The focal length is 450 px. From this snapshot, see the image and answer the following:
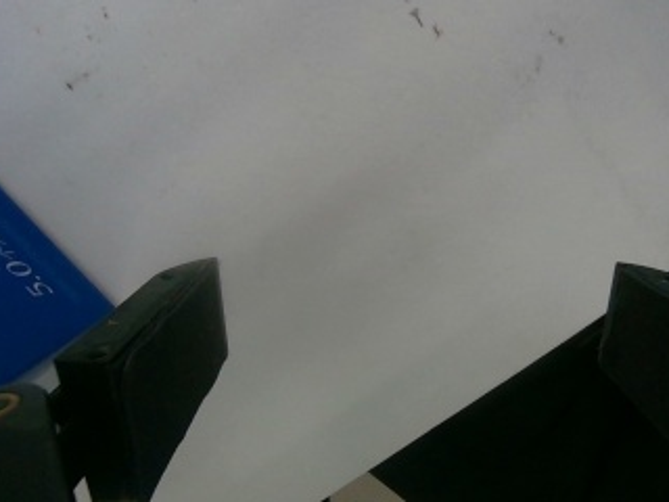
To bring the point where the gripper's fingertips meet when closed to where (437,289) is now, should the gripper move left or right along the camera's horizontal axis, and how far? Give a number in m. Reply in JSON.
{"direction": "right", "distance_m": 0.030}

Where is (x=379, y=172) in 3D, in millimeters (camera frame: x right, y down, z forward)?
(20, -34, 197)

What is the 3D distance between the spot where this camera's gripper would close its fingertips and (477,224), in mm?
104

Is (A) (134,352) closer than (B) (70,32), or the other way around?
(A) (134,352)

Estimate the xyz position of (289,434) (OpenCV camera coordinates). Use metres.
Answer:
(-0.022, 0.091, 0.226)

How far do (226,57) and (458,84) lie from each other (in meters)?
0.097

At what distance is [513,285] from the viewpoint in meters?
0.208

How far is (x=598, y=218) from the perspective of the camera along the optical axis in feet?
0.659

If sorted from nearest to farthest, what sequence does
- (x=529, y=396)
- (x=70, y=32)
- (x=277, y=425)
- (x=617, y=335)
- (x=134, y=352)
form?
(x=134, y=352) → (x=617, y=335) → (x=70, y=32) → (x=277, y=425) → (x=529, y=396)

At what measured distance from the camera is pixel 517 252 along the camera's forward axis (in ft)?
0.672

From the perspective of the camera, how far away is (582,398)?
28.2cm

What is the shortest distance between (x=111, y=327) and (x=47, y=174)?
15.9 centimetres

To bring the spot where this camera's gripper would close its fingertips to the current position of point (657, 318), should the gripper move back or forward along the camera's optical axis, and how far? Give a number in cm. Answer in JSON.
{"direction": "back", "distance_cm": 3.6}

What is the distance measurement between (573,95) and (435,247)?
0.089 m

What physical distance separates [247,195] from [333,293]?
5.8 centimetres

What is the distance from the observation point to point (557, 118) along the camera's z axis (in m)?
0.192

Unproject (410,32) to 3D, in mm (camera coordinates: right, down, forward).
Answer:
(32, -90, 184)

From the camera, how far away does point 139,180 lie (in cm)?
19.9

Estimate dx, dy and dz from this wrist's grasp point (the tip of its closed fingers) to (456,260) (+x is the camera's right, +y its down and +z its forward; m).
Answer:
(0.039, -0.002, 0.094)

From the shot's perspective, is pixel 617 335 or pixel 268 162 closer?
pixel 617 335

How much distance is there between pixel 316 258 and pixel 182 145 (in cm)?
7.4

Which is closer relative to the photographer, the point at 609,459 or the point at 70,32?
the point at 70,32

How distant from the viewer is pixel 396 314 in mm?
212

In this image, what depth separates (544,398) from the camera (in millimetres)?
284

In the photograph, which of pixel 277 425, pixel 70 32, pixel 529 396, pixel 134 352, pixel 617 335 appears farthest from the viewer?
pixel 529 396

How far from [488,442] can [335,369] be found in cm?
14.5

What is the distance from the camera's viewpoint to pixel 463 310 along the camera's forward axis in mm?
211
